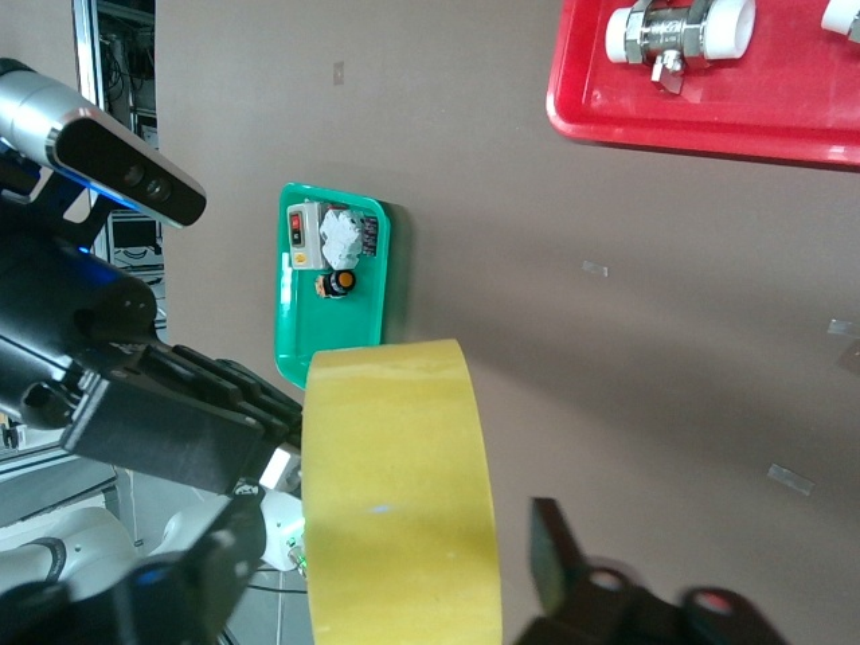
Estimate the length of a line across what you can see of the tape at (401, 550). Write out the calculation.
Real size ≈ 4.8 cm
Edge pixels: (302, 503), (489, 491)
Size in the image = √((489 - 302)² + (503 - 491)²) = 187 px
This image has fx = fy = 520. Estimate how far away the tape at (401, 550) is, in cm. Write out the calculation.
Distance = focal length · real size / size in the image = 520 · 4.8 / 187 = 13.3 cm
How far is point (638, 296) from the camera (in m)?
0.489
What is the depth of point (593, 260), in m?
0.516
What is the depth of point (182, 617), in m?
0.097
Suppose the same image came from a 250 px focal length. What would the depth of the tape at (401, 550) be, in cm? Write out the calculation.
Distance = focal length · real size / size in the image = 250 · 4.8 / 187 = 6.4 cm
